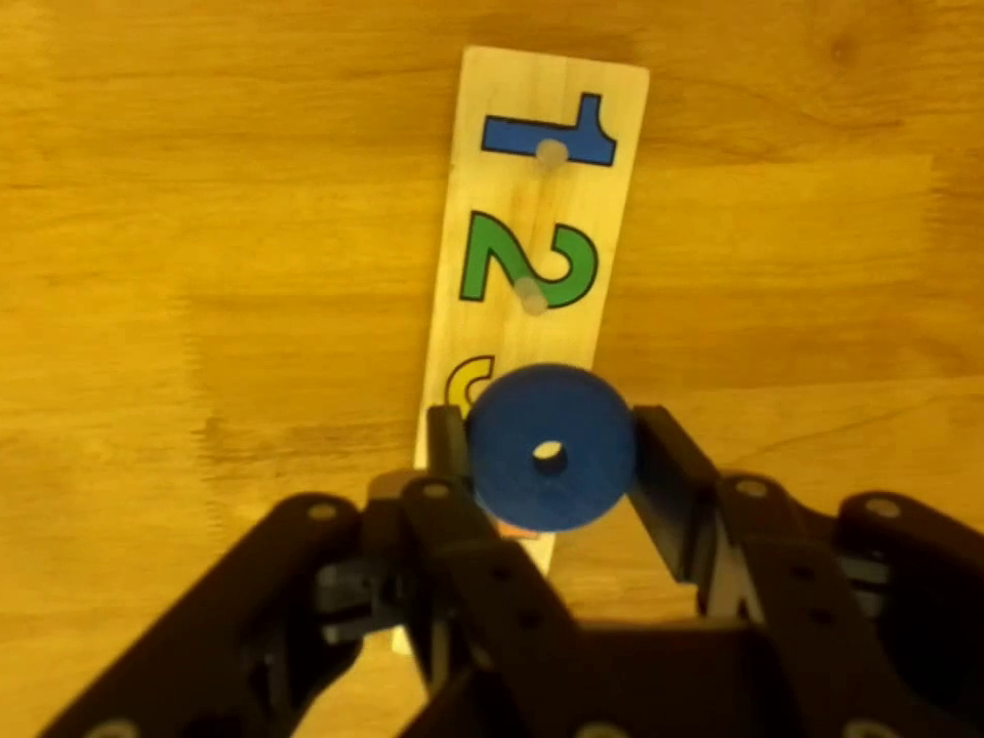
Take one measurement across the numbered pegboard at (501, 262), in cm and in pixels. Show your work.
Actual span ≈ 5.7 cm
Opposite edges: (437, 254), (611, 277)
Apparent span = √((611 − 437)² + (277 − 254)²) = 176 px
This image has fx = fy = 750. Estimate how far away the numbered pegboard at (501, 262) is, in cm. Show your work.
Depth = focal length × actual span / apparent span = 750 × 5.7 / 176 = 24.3 cm
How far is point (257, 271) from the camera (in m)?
0.243
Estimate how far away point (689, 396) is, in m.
0.262
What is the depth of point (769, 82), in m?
0.224
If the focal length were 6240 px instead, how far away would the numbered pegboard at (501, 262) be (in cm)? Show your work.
Depth = focal length × actual span / apparent span = 6240 × 5.7 / 176 = 202.1 cm
